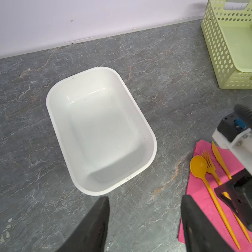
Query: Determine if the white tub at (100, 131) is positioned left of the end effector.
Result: Yes
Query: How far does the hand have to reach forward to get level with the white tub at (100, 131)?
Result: 23.5 centimetres
